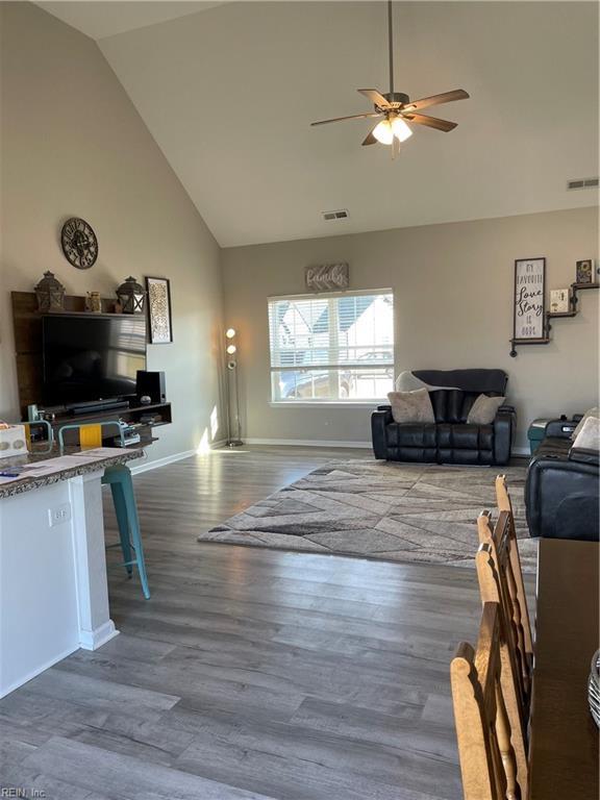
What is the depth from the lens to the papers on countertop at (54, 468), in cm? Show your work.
Edge pixels: (21, 473), (85, 458)
Actual size across the view ≈ 29.6 cm
Size in pixels = √((85 - 21)² + (473 - 458)²) = 66 px
Focal length ≈ 560 px
Depth = focal length · actual size / size in pixels = 560 · 29.6 / 66 = 251.2 cm
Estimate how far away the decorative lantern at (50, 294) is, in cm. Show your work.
Edge pixels: (50, 271), (50, 312)
Actual size across the view ≈ 36.2 cm
Size in pixels = 312 - 271 = 41 px
Depth = focal length · actual size / size in pixels = 560 · 36.2 / 41 = 494.4 cm
